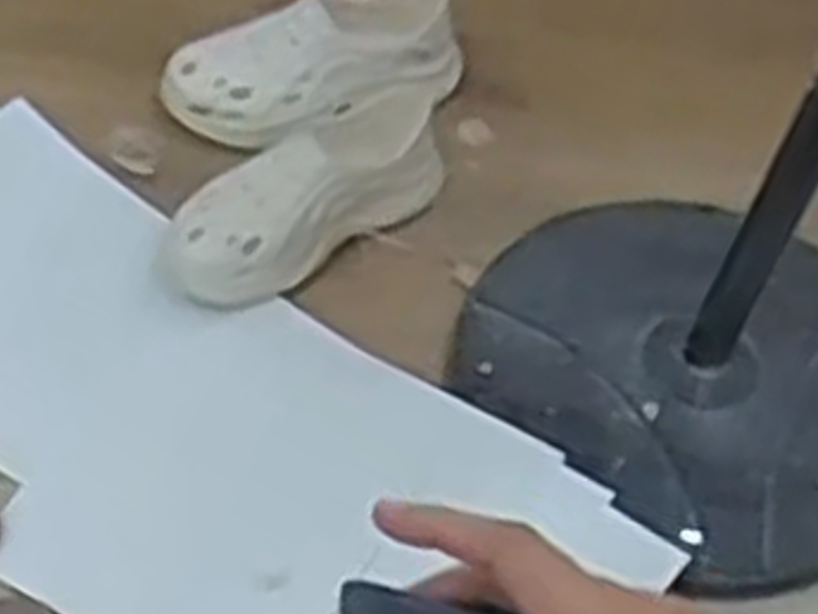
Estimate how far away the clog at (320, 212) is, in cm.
141.4
